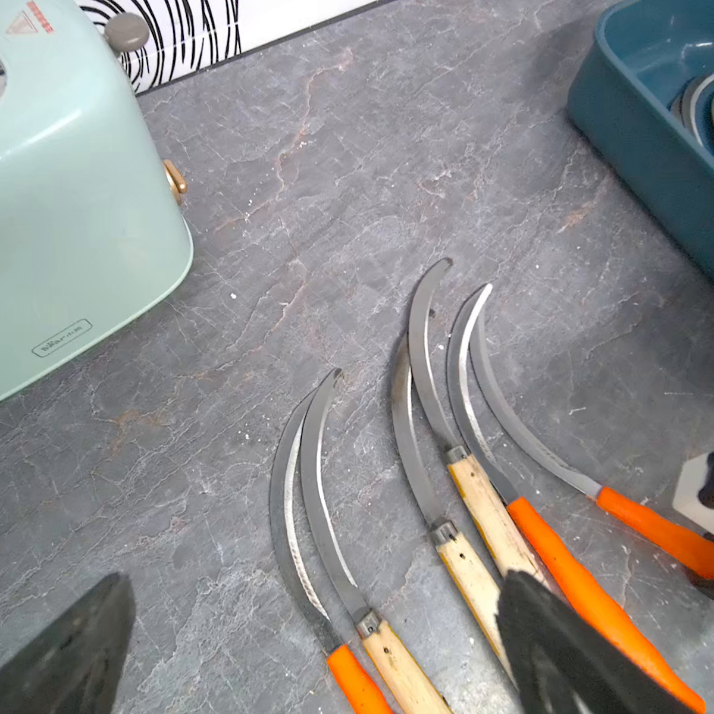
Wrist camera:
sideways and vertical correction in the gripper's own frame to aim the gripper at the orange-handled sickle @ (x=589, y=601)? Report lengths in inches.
7.0 right and 6.3 down
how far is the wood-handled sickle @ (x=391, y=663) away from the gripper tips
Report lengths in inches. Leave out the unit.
7.6
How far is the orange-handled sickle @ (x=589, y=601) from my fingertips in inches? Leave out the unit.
10.3
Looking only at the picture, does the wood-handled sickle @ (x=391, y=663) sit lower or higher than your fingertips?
lower
